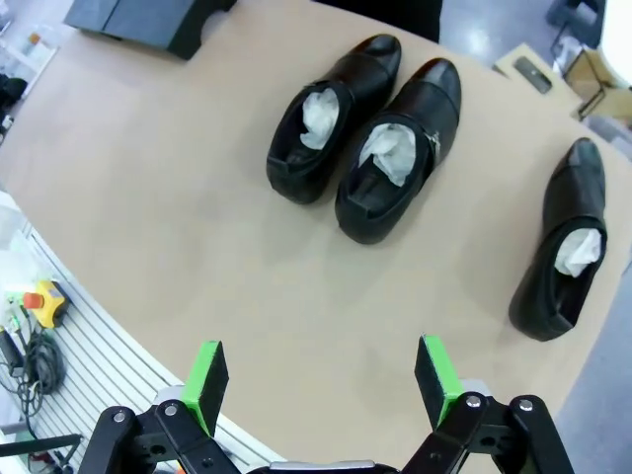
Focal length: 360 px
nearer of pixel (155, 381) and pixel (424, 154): pixel (424, 154)
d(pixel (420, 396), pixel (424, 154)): 27.2 centimetres
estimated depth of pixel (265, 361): 42.0 centimetres
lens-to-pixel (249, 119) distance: 48.1 centimetres
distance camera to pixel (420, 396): 38.1 centimetres
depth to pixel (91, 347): 62.1 centimetres
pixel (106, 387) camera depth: 59.9 centimetres
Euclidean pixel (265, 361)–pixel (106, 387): 43.3 centimetres
